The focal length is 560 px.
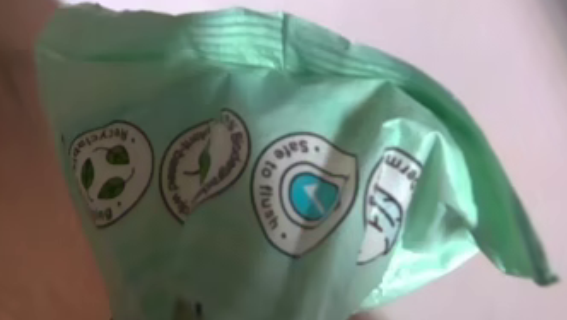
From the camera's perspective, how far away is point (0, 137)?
435mm

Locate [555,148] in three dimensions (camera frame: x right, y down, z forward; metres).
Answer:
(0.237, -0.011, 0.532)

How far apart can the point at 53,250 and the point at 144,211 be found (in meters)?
0.417

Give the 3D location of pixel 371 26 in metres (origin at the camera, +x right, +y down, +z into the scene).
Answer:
(0.071, -0.110, 0.472)

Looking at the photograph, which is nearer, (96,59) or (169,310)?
(169,310)

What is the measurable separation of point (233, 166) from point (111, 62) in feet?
0.110

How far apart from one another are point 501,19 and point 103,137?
424 millimetres

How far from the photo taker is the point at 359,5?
1.511 ft

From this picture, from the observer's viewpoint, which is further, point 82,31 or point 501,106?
point 501,106

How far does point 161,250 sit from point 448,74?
45.1 cm

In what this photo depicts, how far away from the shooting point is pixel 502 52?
469 mm

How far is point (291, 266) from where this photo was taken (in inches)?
2.83

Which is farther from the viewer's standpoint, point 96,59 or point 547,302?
point 547,302

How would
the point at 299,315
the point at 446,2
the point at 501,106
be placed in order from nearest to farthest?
the point at 299,315 → the point at 446,2 → the point at 501,106

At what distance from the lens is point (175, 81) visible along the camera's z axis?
0.090 m

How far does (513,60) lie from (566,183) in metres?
0.155

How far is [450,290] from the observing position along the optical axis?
0.729 m

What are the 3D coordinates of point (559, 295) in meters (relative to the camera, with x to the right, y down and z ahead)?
(0.307, 0.152, 0.687)

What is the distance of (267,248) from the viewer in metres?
0.073

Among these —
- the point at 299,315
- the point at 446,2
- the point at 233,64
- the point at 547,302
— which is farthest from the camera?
the point at 547,302

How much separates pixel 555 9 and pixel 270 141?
429 mm

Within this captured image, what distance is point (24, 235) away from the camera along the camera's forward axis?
432 mm

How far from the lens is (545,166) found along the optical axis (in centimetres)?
54.9
